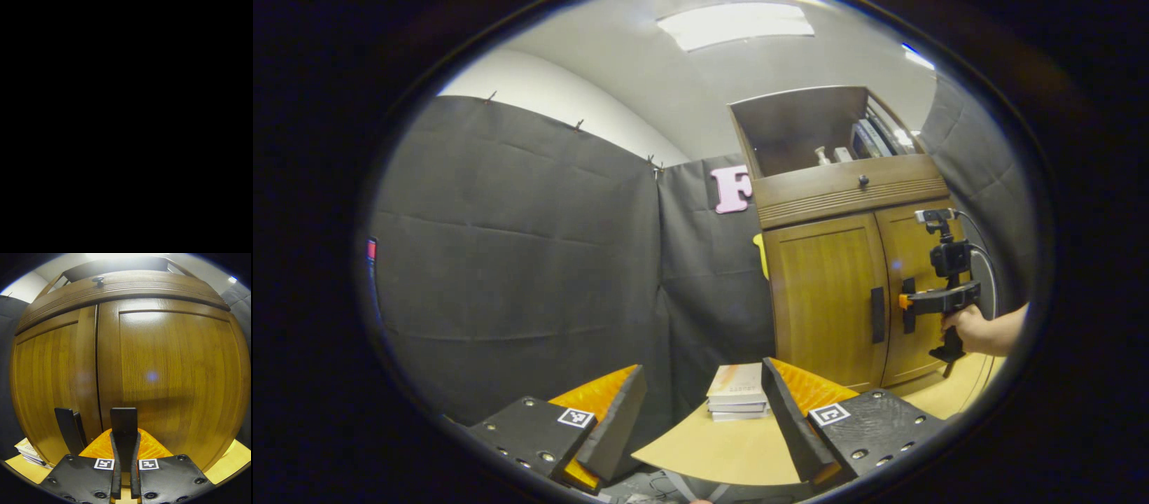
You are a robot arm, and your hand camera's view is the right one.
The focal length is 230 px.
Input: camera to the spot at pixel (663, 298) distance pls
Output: 92.8 cm
